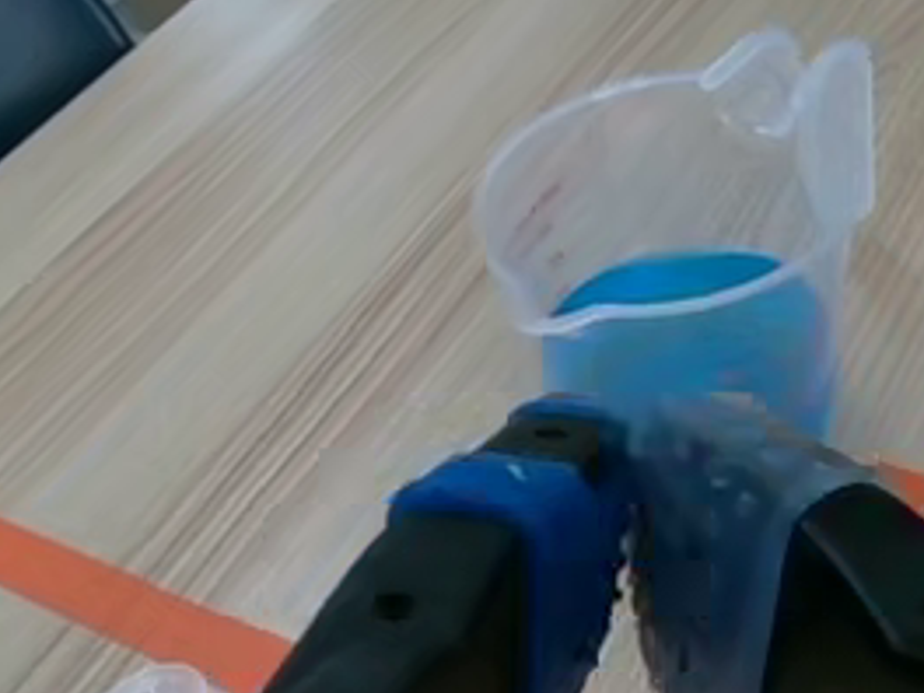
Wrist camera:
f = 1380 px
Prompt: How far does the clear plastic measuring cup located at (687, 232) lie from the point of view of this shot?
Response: Roughly 38.4cm

